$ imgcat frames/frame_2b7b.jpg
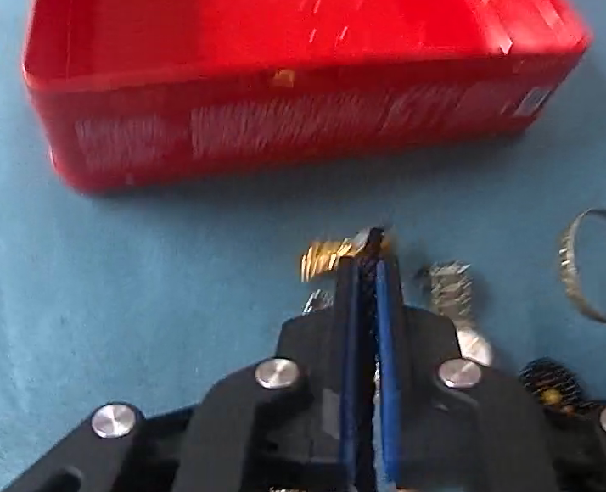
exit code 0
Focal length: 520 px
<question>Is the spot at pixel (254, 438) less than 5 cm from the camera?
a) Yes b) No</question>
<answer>b</answer>
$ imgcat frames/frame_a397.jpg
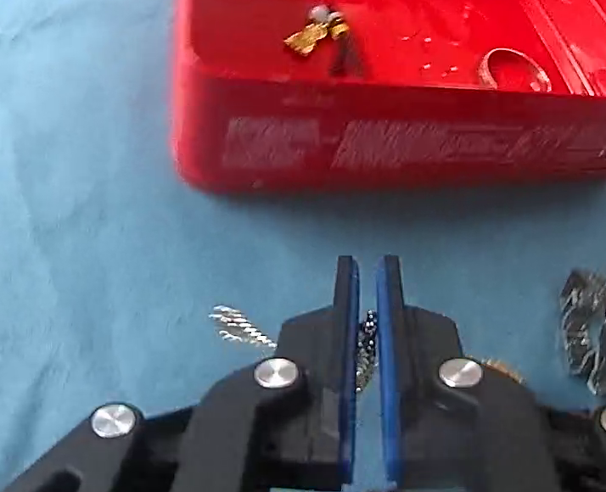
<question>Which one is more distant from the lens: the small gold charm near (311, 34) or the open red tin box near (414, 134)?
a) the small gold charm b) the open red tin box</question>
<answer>a</answer>
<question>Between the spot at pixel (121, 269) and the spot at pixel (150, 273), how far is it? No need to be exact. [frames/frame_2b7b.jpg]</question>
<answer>1 cm.</answer>
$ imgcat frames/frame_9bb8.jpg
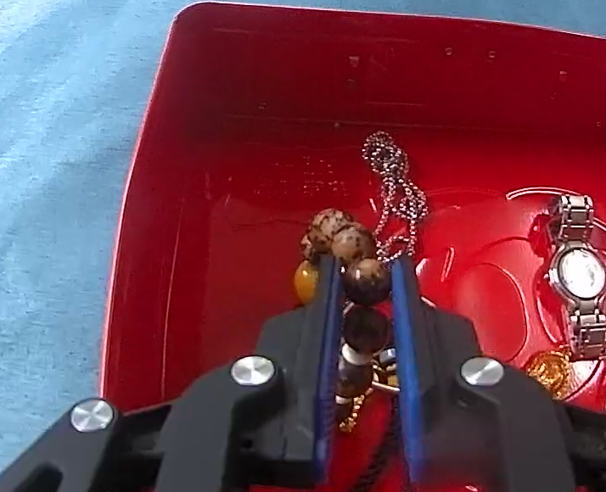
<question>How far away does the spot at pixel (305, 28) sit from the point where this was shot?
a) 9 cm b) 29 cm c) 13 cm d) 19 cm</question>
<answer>d</answer>
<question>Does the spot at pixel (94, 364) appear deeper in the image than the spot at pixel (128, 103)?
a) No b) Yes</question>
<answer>a</answer>
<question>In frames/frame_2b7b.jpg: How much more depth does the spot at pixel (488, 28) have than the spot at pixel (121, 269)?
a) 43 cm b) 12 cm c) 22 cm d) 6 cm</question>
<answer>d</answer>
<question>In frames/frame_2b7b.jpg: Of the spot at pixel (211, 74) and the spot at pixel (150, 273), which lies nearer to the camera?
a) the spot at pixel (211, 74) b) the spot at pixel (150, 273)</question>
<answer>a</answer>
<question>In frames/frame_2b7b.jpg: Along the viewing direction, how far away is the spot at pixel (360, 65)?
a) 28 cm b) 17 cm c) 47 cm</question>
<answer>b</answer>
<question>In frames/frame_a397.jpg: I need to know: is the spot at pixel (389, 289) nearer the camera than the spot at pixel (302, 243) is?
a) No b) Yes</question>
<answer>b</answer>
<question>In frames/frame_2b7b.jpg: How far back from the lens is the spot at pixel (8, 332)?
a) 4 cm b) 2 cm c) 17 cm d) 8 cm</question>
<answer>c</answer>
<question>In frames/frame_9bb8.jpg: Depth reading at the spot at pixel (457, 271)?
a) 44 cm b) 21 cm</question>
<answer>b</answer>
